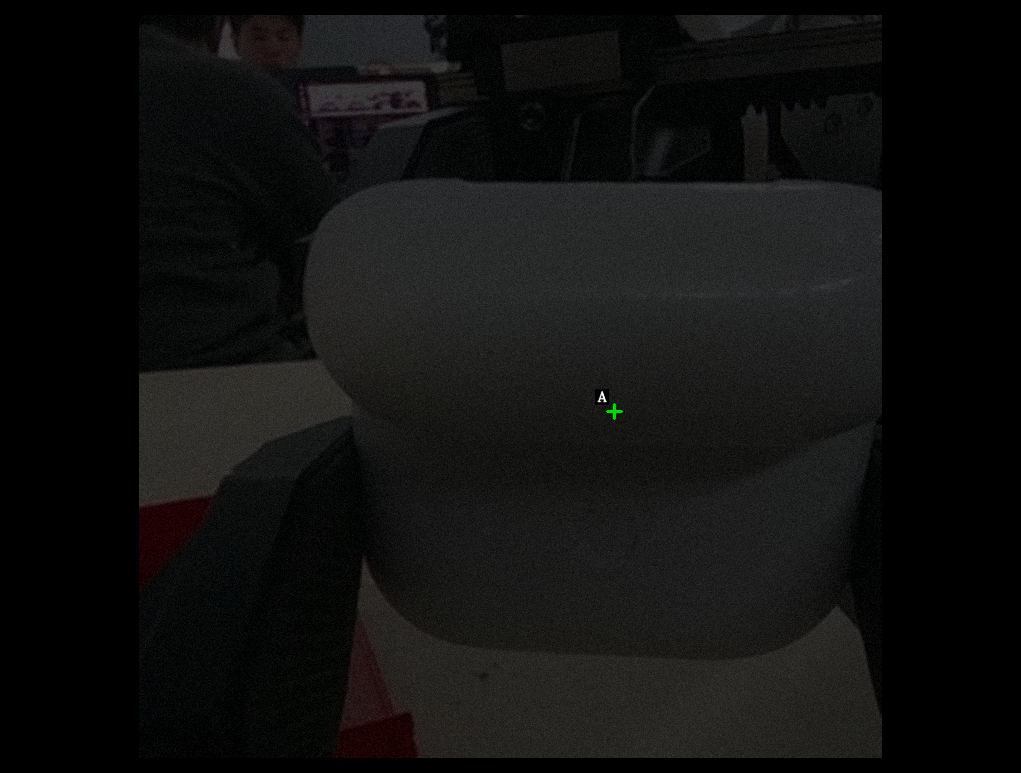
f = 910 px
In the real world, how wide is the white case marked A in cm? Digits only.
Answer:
4.9
